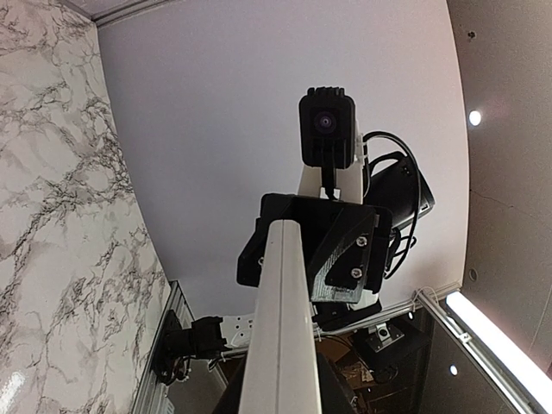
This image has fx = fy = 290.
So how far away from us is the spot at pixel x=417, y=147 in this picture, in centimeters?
73.1 cm or so.

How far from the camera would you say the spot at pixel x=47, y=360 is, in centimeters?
23.4 cm from the camera.

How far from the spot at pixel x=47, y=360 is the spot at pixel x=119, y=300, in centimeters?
Somewhere around 21.8 cm.

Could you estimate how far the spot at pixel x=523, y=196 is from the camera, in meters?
Estimated at 1.355 m.

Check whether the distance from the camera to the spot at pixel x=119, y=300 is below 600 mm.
yes

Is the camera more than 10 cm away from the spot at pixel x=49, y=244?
yes

